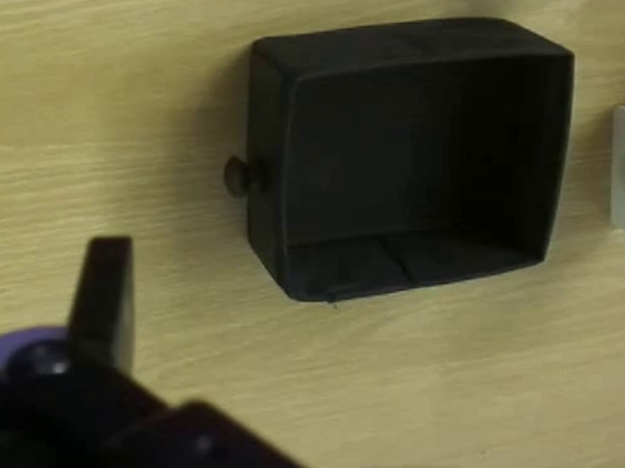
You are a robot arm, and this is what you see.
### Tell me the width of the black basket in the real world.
199 mm

